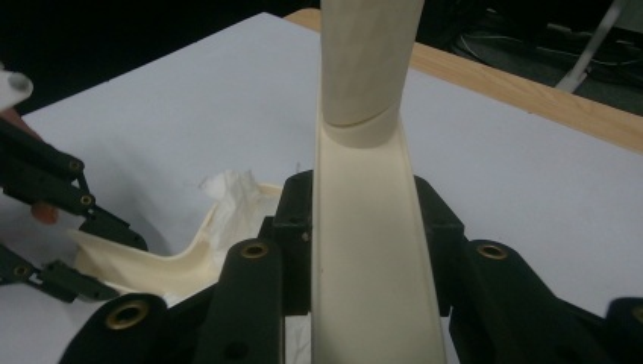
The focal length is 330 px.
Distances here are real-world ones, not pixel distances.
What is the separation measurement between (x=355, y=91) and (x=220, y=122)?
10.68 inches

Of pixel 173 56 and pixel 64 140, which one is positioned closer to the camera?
pixel 64 140

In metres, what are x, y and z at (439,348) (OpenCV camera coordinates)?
(0.022, 0.031, 0.061)

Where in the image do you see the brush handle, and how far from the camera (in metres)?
(372,251), 0.075 metres

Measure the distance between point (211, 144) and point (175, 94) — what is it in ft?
0.34

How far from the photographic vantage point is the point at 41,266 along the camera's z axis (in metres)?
0.23

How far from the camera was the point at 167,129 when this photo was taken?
0.33 metres

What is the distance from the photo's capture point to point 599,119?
0.34m

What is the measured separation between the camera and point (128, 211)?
259 mm

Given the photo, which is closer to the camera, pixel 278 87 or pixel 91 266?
pixel 91 266

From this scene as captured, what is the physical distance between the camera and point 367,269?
0.07 metres

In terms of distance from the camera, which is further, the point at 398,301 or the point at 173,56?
the point at 173,56

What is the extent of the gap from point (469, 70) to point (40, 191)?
17.36 inches

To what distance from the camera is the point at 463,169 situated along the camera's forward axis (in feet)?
0.91

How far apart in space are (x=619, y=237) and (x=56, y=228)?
41.3cm

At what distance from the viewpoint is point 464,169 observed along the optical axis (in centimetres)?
27.8

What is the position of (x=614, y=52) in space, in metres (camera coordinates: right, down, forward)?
(1.352, -0.595, 1.509)

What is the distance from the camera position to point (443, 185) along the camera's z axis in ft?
0.88
